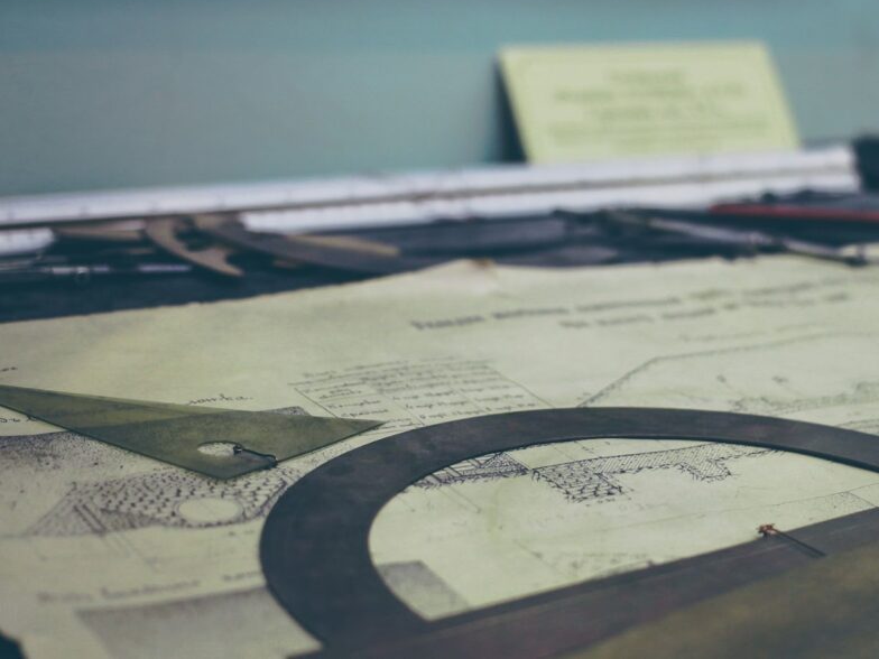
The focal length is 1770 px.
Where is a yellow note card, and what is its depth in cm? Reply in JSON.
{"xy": [646, 99], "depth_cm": 100.0}
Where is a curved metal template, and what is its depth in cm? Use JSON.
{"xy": [564, 614], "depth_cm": 45.6}
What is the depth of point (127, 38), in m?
0.874
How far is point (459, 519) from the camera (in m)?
0.498
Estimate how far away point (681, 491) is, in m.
0.518
